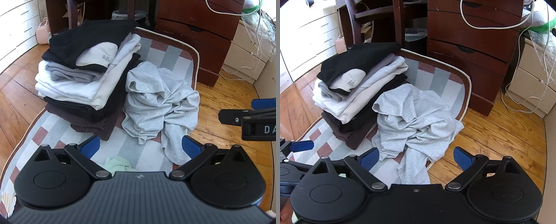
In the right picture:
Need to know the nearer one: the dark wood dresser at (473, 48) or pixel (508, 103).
The dark wood dresser at (473, 48)
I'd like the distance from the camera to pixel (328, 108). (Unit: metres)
0.336 metres
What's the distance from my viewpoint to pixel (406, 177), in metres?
0.356 metres
